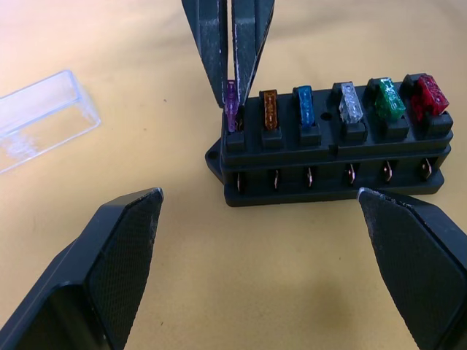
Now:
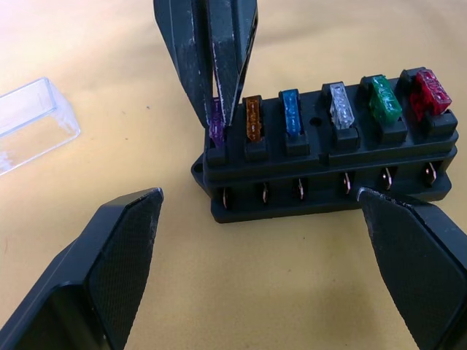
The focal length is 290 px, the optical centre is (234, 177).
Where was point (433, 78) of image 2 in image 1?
[433, 83]
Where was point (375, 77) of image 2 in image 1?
[382, 79]
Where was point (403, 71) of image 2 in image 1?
[407, 75]
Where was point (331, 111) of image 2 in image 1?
[340, 108]
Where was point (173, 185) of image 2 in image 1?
[188, 173]
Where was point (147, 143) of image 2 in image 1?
[164, 133]
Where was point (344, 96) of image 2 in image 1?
[353, 94]
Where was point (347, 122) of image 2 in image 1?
[356, 117]
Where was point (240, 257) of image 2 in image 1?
[250, 238]
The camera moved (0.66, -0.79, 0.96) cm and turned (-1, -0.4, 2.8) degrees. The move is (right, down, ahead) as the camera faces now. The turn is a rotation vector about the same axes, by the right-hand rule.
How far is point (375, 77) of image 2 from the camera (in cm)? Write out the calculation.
Match in image 1: (382, 79)
Lens distortion: small
With the camera's turn undone = (382, 79) rotated by (1, 0.4, -2.8) degrees = (380, 66)
Shift in y = 66 − 77 = -11 px
Pixels from centre = 66 − 177 = -111 px
Depth = (focal length × move down − pixels from centre × move ahead) / shift = (290 × (-0.79) − (-111) × 0.96) / (-11) = (-229.1 − (-106.56)) / (-11) = -122.54 / (-11) = 11.1 cm
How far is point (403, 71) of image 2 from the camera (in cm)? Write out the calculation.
Match in image 1: (407, 75)
Lens distortion: small
With the camera's turn undone = (407, 75) rotated by (1, 0.4, -2.8) degrees = (406, 60)
Shift in y = 60 − 71 = -11 px
Pixels from centre = 60 − 177 = -117 px
Depth = (focal length × move down − pixels from centre × move ahead) / shift = (290 × (-0.79) − (-117) × 0.96) / (-11) = (-229.1 − (-112.32)) / (-11) = -116.78 / (-11) = 10.6 cm
